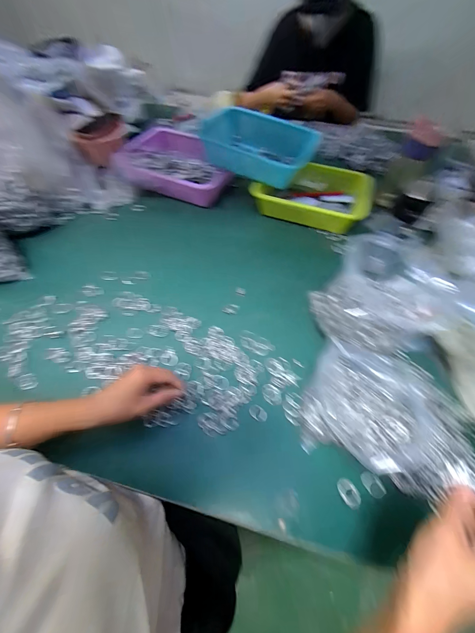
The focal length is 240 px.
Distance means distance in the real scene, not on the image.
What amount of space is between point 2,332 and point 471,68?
1.930 m

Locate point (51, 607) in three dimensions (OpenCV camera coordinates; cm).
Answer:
(-11.4, 17.9, 14.9)

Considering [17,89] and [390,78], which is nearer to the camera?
[17,89]

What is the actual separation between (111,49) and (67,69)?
13.9 cm

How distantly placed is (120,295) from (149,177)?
1.105 ft

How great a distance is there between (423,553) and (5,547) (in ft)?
1.069

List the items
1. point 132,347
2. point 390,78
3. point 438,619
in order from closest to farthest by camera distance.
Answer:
point 438,619 → point 132,347 → point 390,78

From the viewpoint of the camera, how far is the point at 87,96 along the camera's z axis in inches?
30.27

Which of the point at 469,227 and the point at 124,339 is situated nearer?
the point at 124,339

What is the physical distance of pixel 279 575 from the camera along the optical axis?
0.822 meters

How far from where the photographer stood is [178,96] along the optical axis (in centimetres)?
165.8

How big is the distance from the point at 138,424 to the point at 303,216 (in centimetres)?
56.1

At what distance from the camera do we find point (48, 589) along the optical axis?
0.155 metres

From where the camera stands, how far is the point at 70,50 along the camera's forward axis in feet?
2.225

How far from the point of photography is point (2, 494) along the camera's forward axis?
7.47 inches

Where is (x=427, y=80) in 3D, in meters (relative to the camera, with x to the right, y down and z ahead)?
(0.871, -1.083, 1.108)

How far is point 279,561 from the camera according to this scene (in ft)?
2.814

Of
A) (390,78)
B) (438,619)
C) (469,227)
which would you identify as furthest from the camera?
(390,78)

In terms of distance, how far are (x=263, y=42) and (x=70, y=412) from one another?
4.942 feet

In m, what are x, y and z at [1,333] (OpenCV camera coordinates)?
(-0.451, 0.033, 0.464)

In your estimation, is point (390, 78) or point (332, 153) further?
point (390, 78)

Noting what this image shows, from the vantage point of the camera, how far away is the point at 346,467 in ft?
1.132

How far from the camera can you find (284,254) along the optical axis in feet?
1.886
